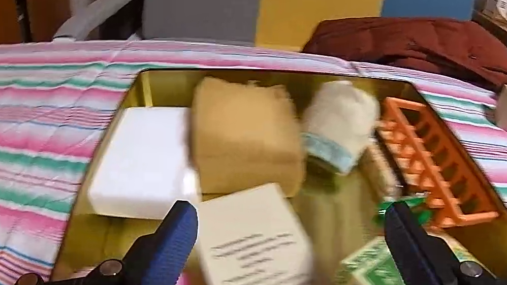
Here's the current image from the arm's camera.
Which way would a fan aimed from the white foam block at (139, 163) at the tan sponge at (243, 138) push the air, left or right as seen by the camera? right
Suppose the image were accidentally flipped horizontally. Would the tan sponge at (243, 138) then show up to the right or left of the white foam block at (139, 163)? left
